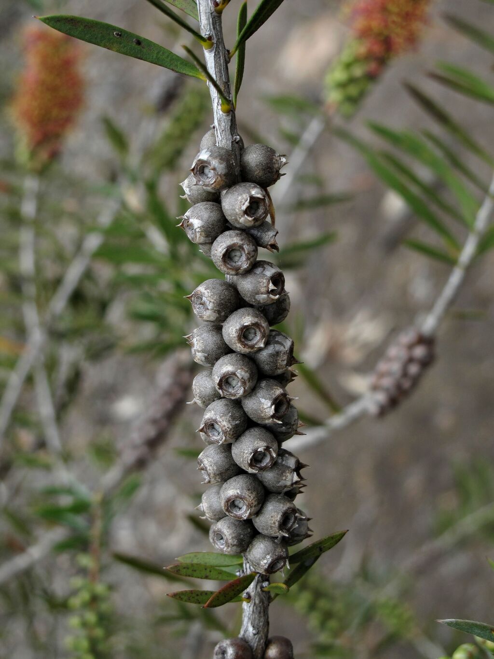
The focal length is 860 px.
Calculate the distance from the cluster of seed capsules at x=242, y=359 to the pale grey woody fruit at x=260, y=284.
around 0.010 metres
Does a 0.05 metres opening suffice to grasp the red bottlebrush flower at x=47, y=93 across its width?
yes
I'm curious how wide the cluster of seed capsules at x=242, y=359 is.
around 0.012 metres
